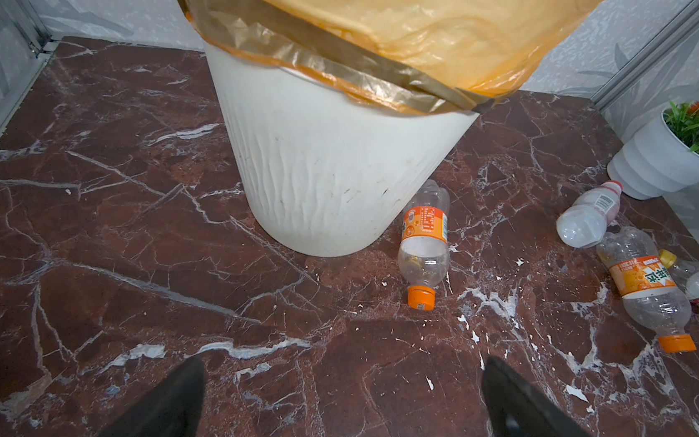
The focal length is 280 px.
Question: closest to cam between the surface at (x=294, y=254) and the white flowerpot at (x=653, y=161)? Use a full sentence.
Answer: Between the surface at (x=294, y=254) and the white flowerpot at (x=653, y=161), the one closer to the camera is the surface at (x=294, y=254).

